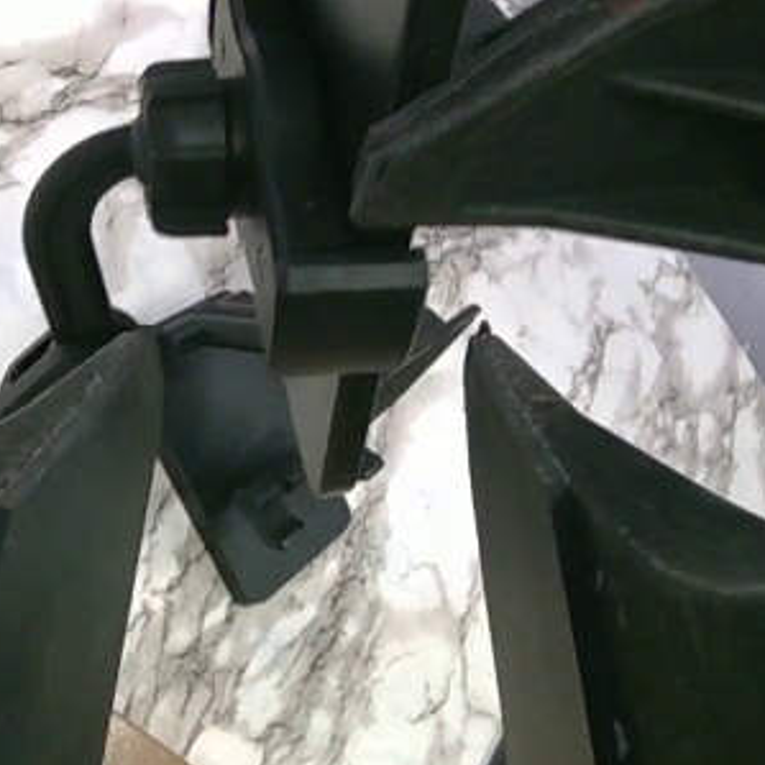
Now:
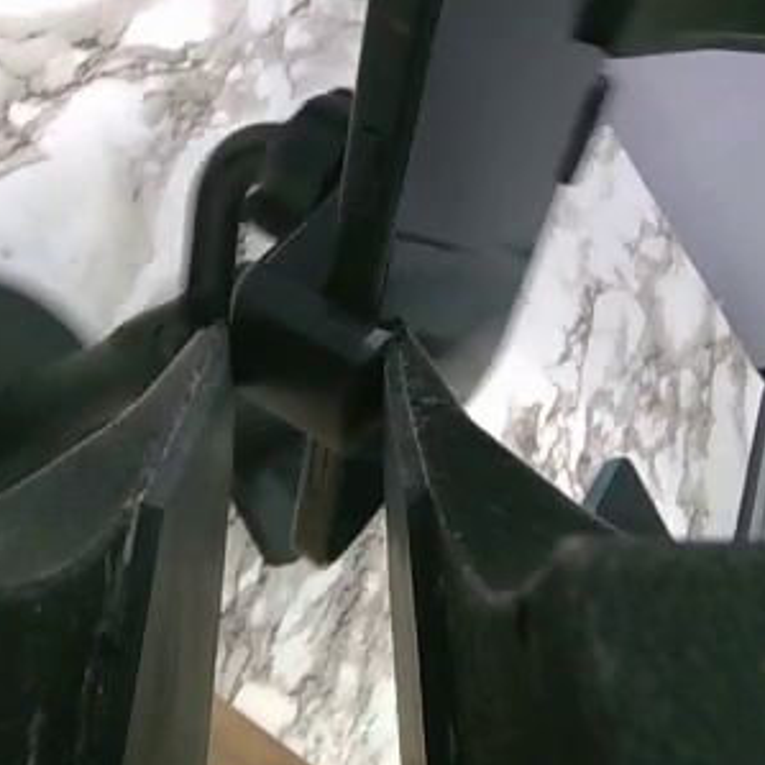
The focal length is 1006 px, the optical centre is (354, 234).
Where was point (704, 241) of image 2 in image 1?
[727, 287]
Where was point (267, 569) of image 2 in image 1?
[235, 608]
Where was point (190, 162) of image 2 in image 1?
hidden
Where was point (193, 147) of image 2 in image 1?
hidden
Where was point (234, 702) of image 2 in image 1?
[191, 747]
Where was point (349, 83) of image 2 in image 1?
hidden
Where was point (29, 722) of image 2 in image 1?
on the gripper
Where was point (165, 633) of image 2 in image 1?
on the gripper
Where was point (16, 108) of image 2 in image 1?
out of view
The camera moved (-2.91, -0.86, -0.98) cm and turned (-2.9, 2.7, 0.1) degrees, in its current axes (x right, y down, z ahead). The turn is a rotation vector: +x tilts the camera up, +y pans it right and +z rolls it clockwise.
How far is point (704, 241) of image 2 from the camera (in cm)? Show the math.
Same point in image 1: (727, 287)
Lens distortion: small
Without the rotation = (727, 287) rotated by (2.9, -2.7, -0.1) degrees = (674, 235)
Parallax in x = 674 - 704 = -30 px
Pixels from centre = 674 - 354 = 320 px
Depth = (focal length * move right - pixels from centre * move ahead) / parallax = (1006 * (-2.91) - 320 * (-0.98)) / (-30) = (-2927.46 - (-313.6)) / (-30) = -2613.86 / (-30) = 87.1 cm
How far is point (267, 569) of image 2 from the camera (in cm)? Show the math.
Same point in image 1: (235, 608)
Lens distortion: small
Without the rotation = (235, 608) rotated by (2.9, -2.7, -0.1) degrees = (190, 554)
Parallax in x = 190 - 267 = -77 px
Pixels from centre = 190 - 354 = -164 px
Depth = (focal length * move right - pixels from centre * move ahead) / parallax = (1006 * (-2.91) - (-164) * (-0.98)) / (-77) = (-2927.46 - 160.72) / (-77) = -3088.18 / (-77) = 40.1 cm
